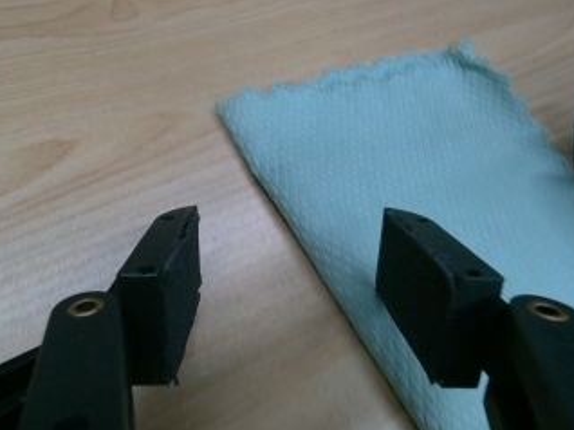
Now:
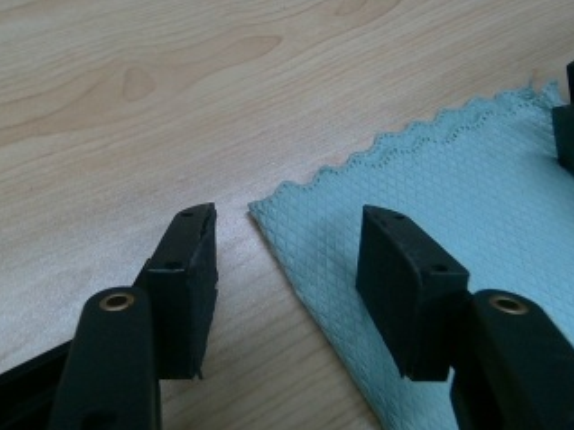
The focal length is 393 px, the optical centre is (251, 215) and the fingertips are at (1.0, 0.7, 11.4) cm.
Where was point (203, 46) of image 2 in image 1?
out of view
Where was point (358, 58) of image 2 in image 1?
[315, 15]
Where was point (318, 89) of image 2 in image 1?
[280, 33]
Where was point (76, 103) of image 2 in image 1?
[67, 17]
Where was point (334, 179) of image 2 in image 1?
[289, 95]
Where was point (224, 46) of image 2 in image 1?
out of view
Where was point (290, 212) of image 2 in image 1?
[250, 115]
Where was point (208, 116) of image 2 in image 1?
[184, 40]
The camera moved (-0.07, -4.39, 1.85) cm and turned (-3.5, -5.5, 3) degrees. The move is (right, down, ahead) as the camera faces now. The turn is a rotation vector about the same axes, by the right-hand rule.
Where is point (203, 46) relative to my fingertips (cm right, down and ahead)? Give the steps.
Match in image 1: out of view, so can't triangulate
Depth ~ 14.8 cm
Right of the camera = (x - centre x) * depth / focal length = (203 - 251) * 14.8 / 393 = -1.8 cm
Down from the camera = (y - centre y) * depth / focal length = (46 - 215) * 14.8 / 393 = -6.4 cm
Offset = (right, down, depth) - fingertips = (-1.8, -6.4, 14.8) - (1.0, 0.7, 11.4) = (-2.8, -7.1, 3.4) cm
If I closed now, would that point be between the fingertips? no
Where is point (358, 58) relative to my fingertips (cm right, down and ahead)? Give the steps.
Match in image 1: (315, 15)
Lens distortion: small
Without the rotation = (315, 15) rotated by (3.5, 5.5, -3) degrees = (346, -25)
Shift in y = -25 - 58 = -83 px
Pixels from centre = -25 - 215 = -240 px
Depth = (focal length * move down - pixels from centre * move ahead) / shift = (393 * (-4.39) - (-240) * 1.85) / (-83) = (-1725.27 - (-444)) / (-83) = -1281.27 / (-83) = 15.4 cm
Right of the camera = (x - centre x) * depth / focal length = (358 - 251) * 15.4 / 393 = 4.2 cm
Down from the camera = (y - centre y) * depth / focal length = (58 - 215) * 15.4 / 393 = -6.2 cm
Offset = (right, down, depth) - fingertips = (4.2, -6.2, 15.4) - (1.0, 0.7, 11.4) = (3.2, -6.9, 4.0) cm
If I closed now, would that point be between the fingertips? no
